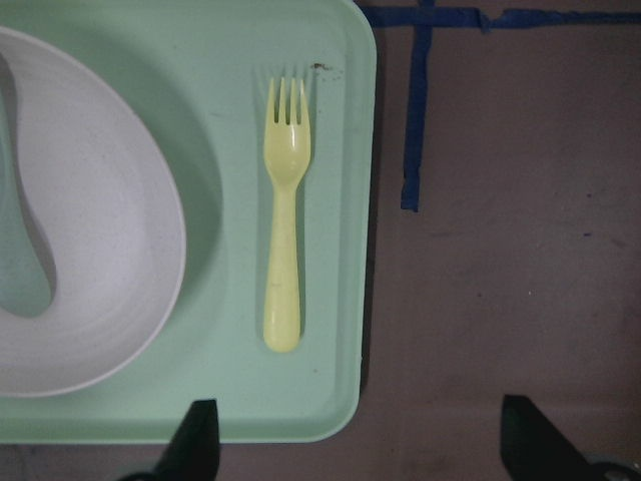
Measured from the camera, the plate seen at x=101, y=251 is 266mm away.
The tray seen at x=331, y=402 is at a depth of 303mm.
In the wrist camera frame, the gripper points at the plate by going up.
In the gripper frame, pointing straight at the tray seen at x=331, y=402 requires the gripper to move down.
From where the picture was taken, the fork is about 269mm away.
